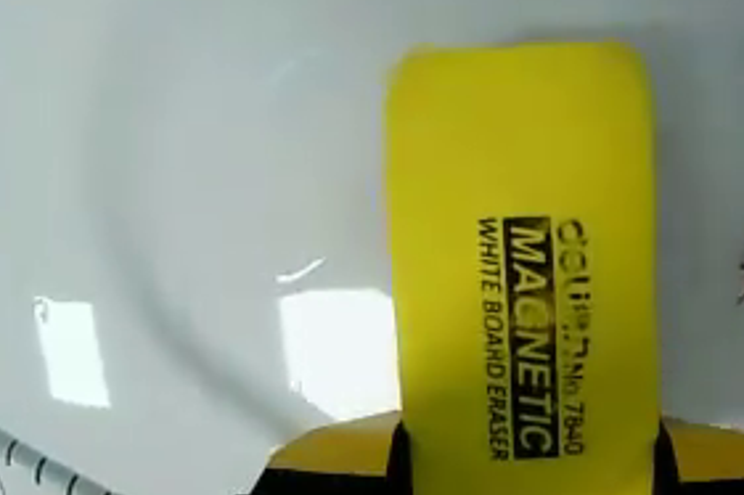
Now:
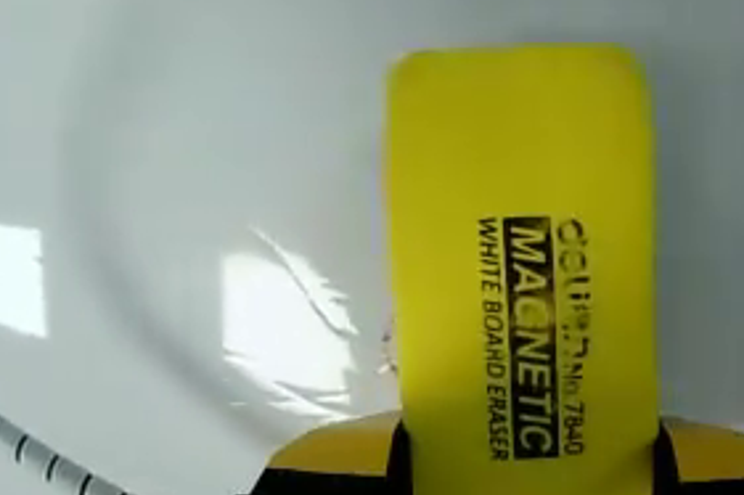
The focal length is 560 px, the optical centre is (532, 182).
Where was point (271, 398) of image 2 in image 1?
hidden
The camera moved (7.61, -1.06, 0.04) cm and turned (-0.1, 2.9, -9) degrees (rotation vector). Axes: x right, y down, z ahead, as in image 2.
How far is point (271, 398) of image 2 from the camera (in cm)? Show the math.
Same point in image 1: hidden, so can't triangulate
Depth by eye: about 12.8 cm
